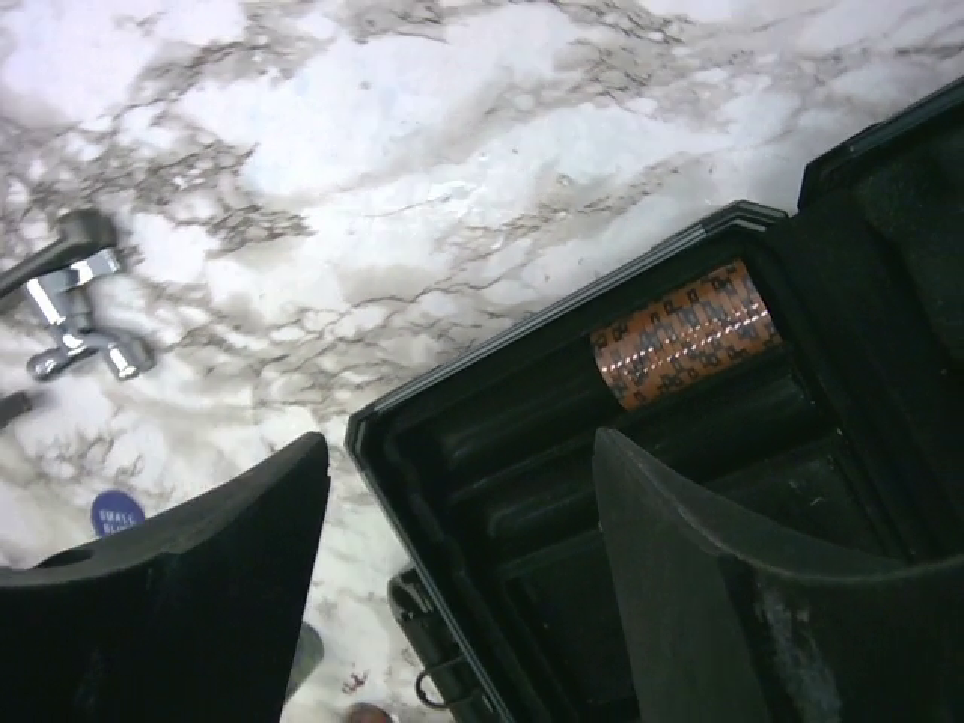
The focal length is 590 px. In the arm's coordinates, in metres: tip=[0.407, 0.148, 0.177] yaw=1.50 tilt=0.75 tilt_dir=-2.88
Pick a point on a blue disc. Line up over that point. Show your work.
Blue disc: at (115, 511)
Where the gripper would land: (559, 363)
Offset right in the image ~ -0.321 m
Offset up in the image ~ -0.120 m
Image right, in the arm's axes = (cos(yaw), sin(yaw)) = (cos(1.50), sin(1.50)) = (0.071, 0.997)
Image up, in the arm's axes = (-sin(yaw), cos(yaw)) = (-0.997, 0.071)
Move = offset right * image right + offset up * image up = -0.321 * (0.071, 0.997) + (-0.120) * (-0.997, 0.071) = (0.097, -0.329) m
Target = tip + move = (0.407, 0.148) + (0.097, -0.329) = (0.504, -0.181) m
Length of the move = sqrt(0.097**2 + (-0.329)**2) = 0.343 m
Lined up before moving (within 0.02 m)? 0.343 >= 0.02, so no
